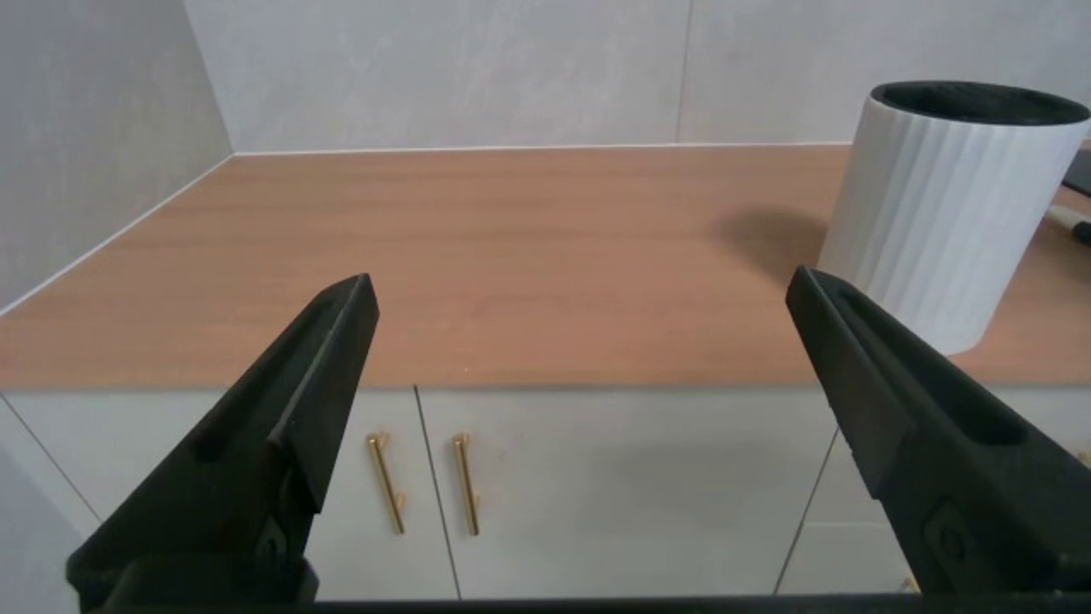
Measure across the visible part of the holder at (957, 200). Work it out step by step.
Actual size ≈ 14.6 cm
Opposite edges: (853, 146), (1030, 238)
Size in pixels = √((1030 − 853)² + (238 − 146)²) = 199 px
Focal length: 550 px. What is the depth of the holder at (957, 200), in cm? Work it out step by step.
Depth = focal length × actual size / size in pixels = 550 × 14.6 / 199 = 40.4 cm
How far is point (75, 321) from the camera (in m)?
0.54
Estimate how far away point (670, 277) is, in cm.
58.0
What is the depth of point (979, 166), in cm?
38.4
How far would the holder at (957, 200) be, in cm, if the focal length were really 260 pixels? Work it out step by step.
Depth = focal length × actual size / size in pixels = 260 × 14.6 / 199 = 19.1 cm
